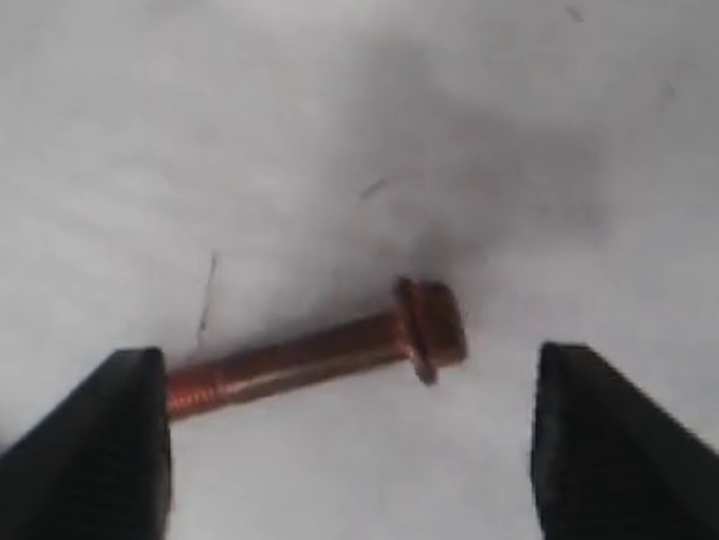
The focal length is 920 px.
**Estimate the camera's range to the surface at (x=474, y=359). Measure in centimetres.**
~19 centimetres

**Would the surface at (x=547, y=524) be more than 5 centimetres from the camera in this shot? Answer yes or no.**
Yes

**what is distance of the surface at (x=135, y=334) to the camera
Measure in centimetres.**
~18 centimetres

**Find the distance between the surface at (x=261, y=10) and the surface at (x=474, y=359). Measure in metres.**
~0.08 metres

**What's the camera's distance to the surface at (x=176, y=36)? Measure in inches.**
~7 inches

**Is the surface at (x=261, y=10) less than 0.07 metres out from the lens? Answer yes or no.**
No

